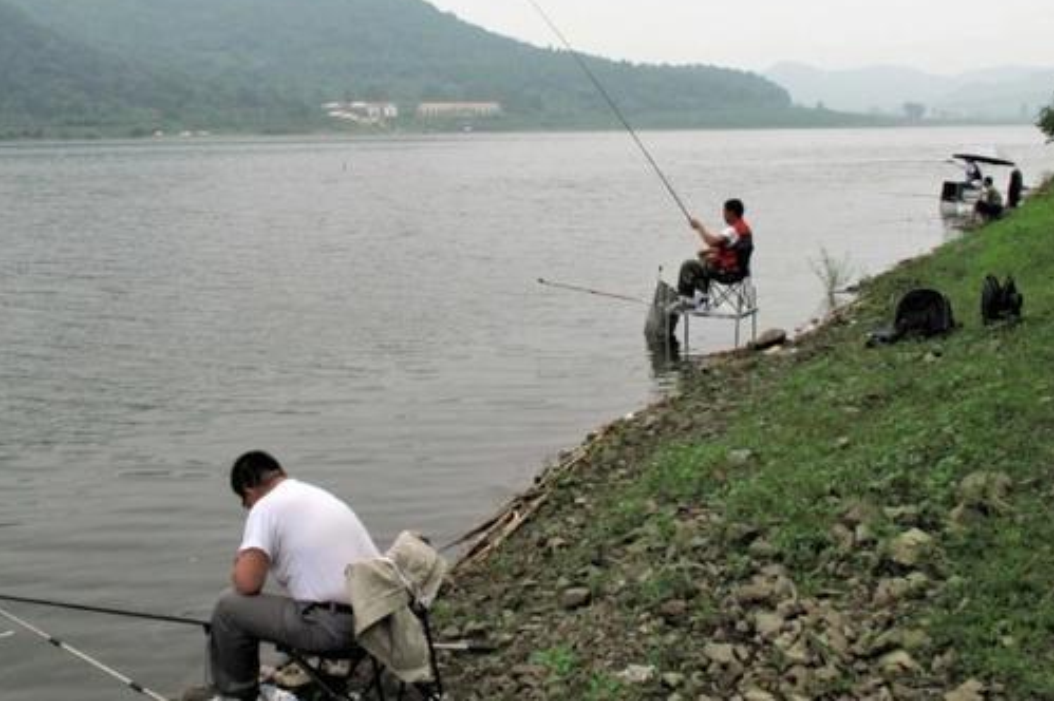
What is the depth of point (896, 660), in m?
6.85
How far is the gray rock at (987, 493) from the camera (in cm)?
848.4
